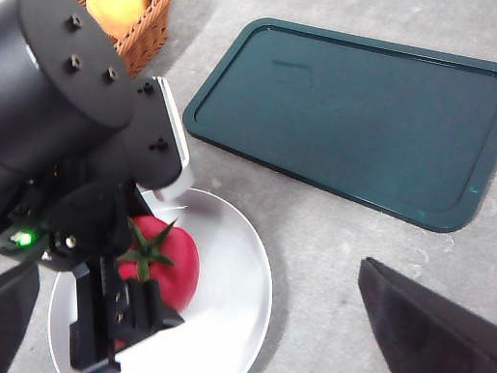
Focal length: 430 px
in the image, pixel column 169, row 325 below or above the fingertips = below
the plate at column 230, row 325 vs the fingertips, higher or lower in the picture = lower
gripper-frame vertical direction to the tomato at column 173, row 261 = down
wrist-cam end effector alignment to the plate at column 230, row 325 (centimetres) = right: 2.3, then down: 15.4
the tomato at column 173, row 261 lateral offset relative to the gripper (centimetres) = left: 1.7
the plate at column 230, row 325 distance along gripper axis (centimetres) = 15.5
